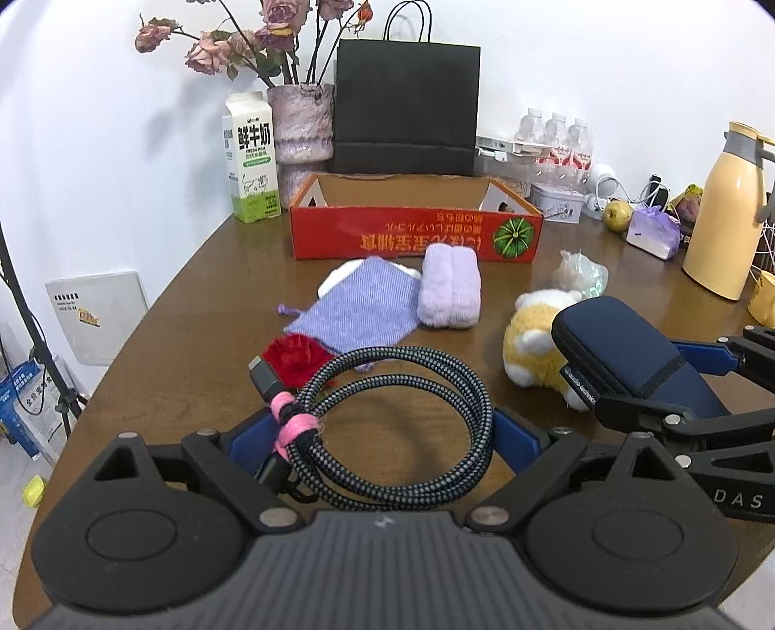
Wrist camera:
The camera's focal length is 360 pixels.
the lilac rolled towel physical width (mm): 54
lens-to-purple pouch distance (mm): 339
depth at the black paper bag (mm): 553
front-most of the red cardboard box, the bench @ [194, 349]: bench
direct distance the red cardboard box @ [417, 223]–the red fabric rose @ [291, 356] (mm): 257
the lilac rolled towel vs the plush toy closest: plush toy
